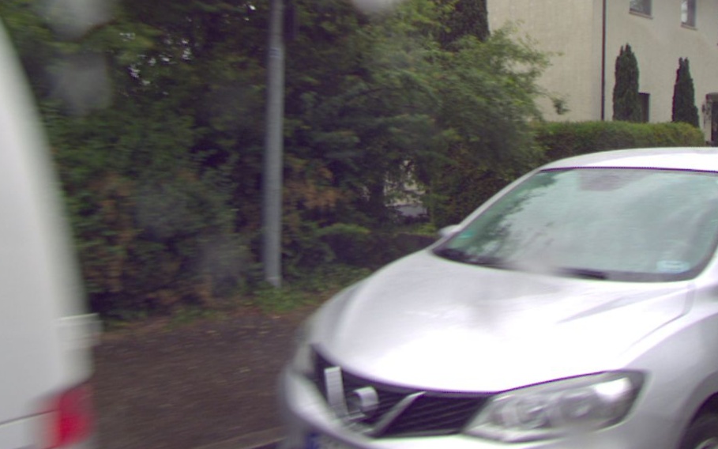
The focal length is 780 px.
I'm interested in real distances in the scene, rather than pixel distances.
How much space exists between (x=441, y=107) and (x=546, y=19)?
10.1 meters

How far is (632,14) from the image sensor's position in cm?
1846

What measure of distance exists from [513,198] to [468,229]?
1.19 ft

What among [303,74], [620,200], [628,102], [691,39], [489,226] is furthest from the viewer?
[691,39]

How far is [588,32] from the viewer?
1730 centimetres

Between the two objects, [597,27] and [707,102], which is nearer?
[597,27]

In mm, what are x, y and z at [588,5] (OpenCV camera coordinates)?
(5105, -4686, 17237)

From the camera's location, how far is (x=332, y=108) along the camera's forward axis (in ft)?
27.5

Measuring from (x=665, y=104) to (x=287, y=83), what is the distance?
1485 cm

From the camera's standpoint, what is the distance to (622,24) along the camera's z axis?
18.2 meters

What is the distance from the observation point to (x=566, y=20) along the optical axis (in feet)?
57.9

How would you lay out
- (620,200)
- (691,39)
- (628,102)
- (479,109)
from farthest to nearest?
(691,39), (628,102), (479,109), (620,200)

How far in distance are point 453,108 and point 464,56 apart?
730mm

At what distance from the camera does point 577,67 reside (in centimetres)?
1759

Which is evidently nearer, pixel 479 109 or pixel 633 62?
pixel 479 109

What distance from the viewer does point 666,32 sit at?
19794 mm

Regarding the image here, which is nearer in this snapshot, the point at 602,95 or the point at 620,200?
the point at 620,200

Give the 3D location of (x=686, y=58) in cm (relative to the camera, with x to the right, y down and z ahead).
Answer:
(786, -382, 1874)

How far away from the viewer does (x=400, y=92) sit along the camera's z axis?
820cm

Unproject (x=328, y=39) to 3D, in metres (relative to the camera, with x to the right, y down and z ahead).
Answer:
(-0.32, -1.84, 8.00)

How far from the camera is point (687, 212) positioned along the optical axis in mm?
5461

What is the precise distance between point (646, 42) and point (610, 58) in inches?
71.1

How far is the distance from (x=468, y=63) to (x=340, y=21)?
186 cm
